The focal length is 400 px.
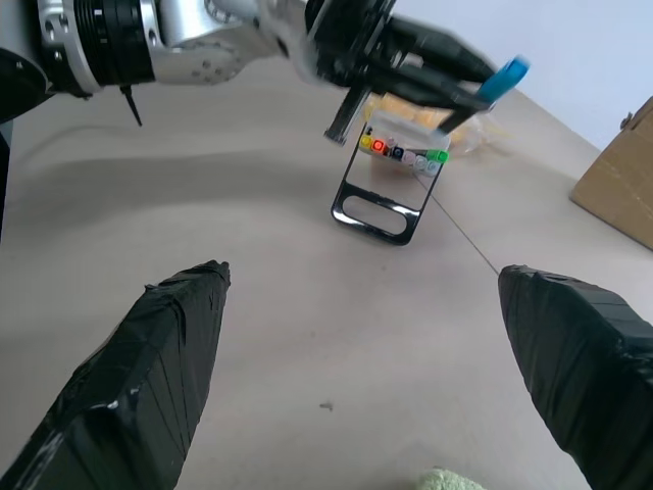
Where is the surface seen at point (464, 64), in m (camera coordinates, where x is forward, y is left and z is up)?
(0.255, -0.091, 0.115)

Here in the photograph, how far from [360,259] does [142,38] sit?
226mm

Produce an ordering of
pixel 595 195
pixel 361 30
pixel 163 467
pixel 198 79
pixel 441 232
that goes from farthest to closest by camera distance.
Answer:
pixel 595 195 > pixel 441 232 > pixel 198 79 > pixel 361 30 > pixel 163 467

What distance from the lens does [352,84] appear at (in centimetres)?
27.0

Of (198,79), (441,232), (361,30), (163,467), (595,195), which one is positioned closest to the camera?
(163,467)

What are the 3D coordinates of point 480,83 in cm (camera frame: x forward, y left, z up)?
(25.8, -10.2, 10.5)

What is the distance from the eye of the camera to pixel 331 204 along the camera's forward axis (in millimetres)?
390

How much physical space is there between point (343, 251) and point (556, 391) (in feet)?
0.901

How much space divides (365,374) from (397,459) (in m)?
0.055

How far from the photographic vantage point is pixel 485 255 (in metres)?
0.388

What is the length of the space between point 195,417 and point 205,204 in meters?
0.289

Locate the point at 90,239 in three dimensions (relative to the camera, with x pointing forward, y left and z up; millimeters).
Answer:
(299, 172, 5)

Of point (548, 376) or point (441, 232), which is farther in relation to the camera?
point (441, 232)

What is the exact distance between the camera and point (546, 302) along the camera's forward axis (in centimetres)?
8.0

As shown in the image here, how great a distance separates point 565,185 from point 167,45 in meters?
0.510

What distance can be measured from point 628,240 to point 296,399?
448mm

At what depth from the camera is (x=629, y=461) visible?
0.060 metres

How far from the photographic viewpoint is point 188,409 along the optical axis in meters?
0.074

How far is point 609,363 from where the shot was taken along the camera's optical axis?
0.062 metres

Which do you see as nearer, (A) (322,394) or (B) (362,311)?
(A) (322,394)

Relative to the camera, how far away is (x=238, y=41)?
0.870 ft

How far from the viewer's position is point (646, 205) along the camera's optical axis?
456 mm

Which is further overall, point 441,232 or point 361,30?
point 441,232
